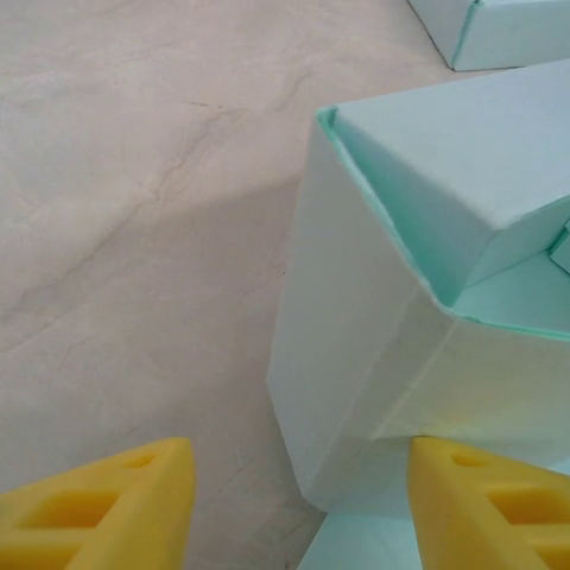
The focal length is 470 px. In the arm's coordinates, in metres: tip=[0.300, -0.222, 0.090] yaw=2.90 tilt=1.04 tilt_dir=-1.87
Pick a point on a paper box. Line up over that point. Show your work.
Paper box: at (399, 238)
Spot straight below the gripper: (280, 513)
Error right in the image ≈ 0.011 m
Error up in the image ≈ 0.022 m
Image right, in the arm's axes = (cos(yaw), sin(yaw)) = (cos(2.90), sin(2.90)) = (-0.971, 0.239)
Image up, in the arm's axes = (-sin(yaw), cos(yaw)) = (-0.239, -0.971)
Move = error right × image right + error up × image up = 0.011 × (-0.971, 0.239) + 0.022 × (-0.239, -0.971) = (-0.016, -0.019) m
Goal = tip + move = (0.300, -0.222) + (-0.016, -0.019) = (0.284, -0.241) m
Distance to move = √((-0.016)² + (-0.019)²) = 0.025 m
Lined up before moving (within 0.02 m)? 0.025 ≥ 0.02, so no
